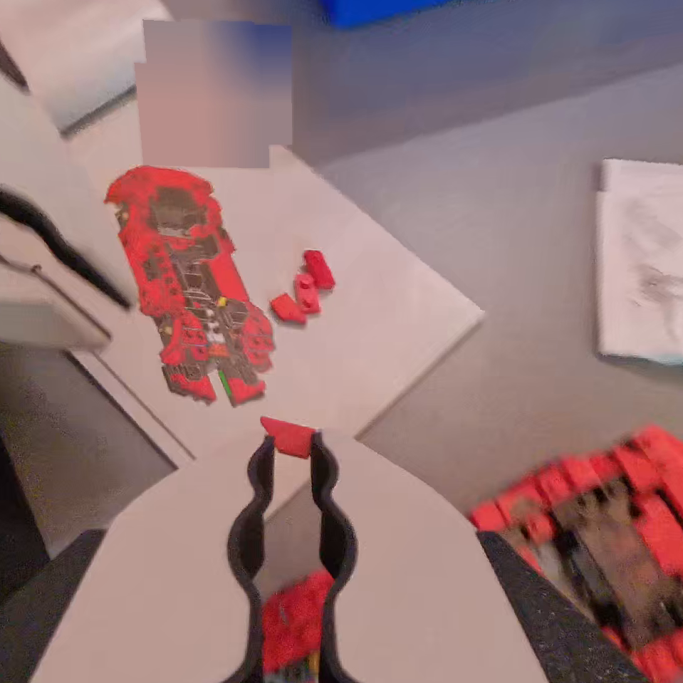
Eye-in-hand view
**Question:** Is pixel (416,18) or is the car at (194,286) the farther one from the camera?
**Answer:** Pixel (416,18)

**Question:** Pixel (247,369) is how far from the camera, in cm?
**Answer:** 21.7 centimeters

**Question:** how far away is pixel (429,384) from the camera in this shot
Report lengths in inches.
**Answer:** 8.7 inches

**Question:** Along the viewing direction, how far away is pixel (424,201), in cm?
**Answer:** 26.3 centimeters

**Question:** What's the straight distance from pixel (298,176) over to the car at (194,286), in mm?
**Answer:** 68 millimeters

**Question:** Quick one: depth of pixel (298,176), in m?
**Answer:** 0.265 meters

